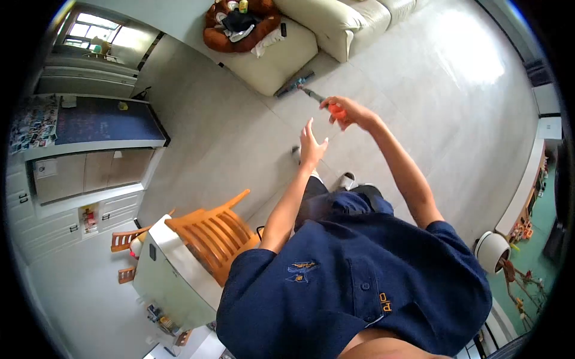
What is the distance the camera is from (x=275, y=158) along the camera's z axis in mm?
1617

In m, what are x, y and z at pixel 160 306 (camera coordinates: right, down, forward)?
(-1.442, 1.368, 1.363)

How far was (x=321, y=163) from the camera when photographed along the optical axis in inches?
60.77

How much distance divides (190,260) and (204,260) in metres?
0.673

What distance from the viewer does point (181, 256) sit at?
1.253 meters

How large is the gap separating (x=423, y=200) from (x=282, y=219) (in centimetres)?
34.8

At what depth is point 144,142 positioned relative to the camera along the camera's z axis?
68.37 inches

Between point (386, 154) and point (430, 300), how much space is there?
1.079 feet

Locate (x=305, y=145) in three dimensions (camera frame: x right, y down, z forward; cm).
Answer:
(5.9, -13.2, 59.9)

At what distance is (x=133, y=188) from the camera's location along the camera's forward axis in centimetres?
227.9

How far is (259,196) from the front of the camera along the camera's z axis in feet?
5.446

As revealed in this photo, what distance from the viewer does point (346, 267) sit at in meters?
0.254

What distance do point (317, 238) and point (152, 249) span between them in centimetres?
151.8

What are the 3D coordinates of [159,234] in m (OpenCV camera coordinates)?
(-1.065, 0.404, 1.218)

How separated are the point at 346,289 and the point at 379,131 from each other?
0.338 metres

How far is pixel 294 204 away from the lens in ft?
1.698

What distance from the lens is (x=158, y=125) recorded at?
179.6 cm
